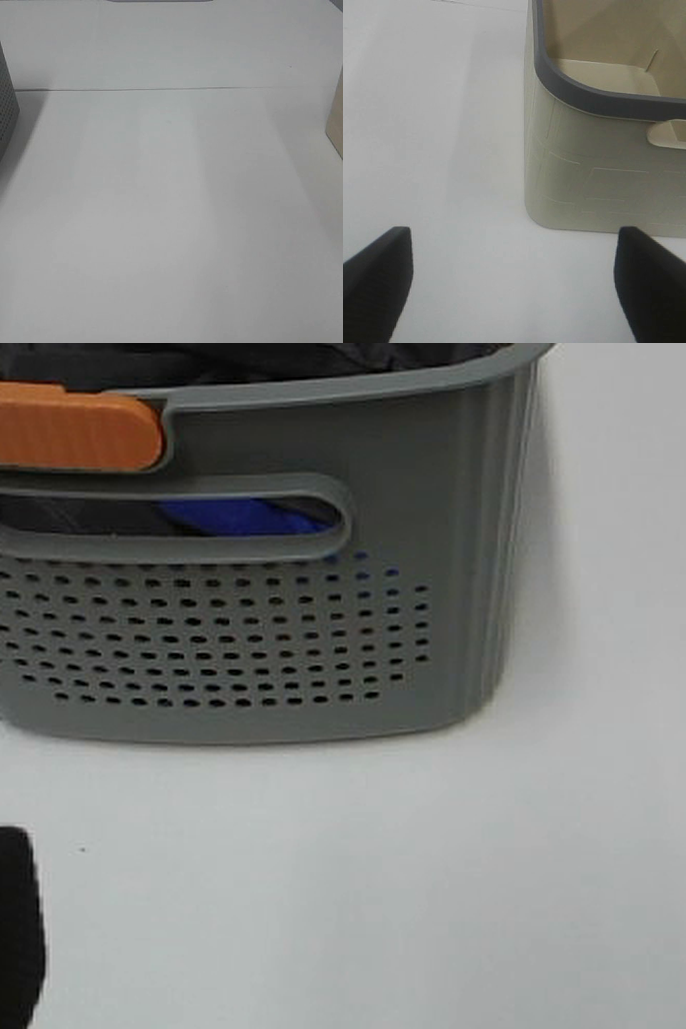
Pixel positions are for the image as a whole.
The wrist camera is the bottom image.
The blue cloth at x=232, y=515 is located 35 cm from the end effector's fingertips.
